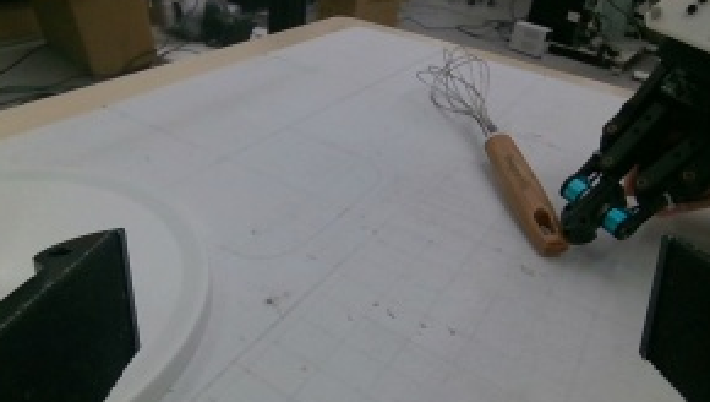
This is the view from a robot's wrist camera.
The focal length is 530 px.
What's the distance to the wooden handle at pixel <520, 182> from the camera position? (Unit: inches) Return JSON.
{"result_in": 14.2}
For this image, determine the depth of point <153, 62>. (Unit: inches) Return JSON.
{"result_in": 90.1}
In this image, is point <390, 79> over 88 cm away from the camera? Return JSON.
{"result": false}
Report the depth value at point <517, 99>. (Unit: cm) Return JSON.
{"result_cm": 57.3}
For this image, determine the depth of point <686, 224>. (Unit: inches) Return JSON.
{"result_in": 15.1}
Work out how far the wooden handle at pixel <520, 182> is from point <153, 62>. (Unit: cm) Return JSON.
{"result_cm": 224.3}
